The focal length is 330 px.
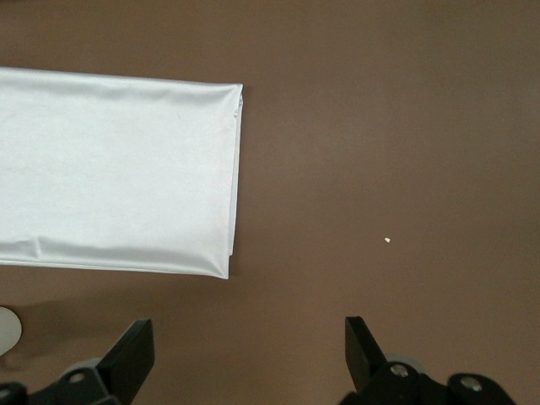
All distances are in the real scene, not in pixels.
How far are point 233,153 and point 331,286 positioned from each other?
0.307m

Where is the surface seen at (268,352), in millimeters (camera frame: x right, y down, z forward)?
(-6, 282, 619)

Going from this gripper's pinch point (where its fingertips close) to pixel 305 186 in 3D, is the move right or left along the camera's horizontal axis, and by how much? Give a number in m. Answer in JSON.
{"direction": "right", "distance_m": 0.072}

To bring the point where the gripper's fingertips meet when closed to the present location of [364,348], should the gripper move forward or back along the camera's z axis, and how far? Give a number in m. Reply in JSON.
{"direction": "back", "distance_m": 0.044}

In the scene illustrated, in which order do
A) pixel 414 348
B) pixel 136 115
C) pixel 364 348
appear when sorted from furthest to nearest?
1. pixel 414 348
2. pixel 136 115
3. pixel 364 348

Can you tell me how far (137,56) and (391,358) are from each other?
2.402 feet

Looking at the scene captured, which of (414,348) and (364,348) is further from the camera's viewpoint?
(414,348)

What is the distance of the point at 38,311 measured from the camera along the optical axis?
601mm

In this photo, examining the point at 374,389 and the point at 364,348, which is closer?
the point at 374,389

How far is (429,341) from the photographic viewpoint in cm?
62.6

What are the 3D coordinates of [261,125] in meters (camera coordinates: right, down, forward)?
(-0.020, -0.143, 0.595)

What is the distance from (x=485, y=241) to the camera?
0.619 m

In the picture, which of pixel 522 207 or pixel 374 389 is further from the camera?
pixel 522 207

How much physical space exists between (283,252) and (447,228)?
12.36 inches

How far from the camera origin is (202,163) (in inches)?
23.30

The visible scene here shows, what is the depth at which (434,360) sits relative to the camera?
0.628 metres

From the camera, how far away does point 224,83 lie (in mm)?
589

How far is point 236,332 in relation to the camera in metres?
0.615

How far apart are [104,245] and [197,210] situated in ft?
0.596

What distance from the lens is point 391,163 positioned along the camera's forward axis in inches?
23.84

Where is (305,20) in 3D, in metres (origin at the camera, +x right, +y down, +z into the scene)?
(0.061, -0.331, 0.587)

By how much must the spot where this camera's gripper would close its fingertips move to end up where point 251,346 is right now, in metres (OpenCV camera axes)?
(-0.029, 0.210, 0.453)

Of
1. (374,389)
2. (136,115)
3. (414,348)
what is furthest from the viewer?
(414,348)

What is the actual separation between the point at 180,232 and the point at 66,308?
0.260 m

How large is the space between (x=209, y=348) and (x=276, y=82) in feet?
1.673

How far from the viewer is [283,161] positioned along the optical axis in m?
0.600

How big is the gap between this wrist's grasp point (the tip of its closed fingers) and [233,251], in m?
0.447
